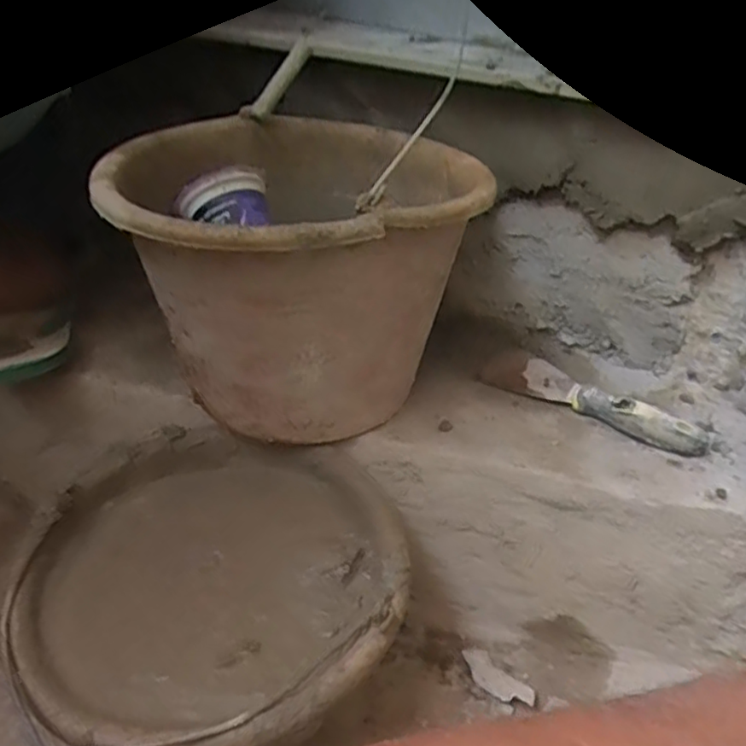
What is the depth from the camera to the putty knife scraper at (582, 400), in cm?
58.0
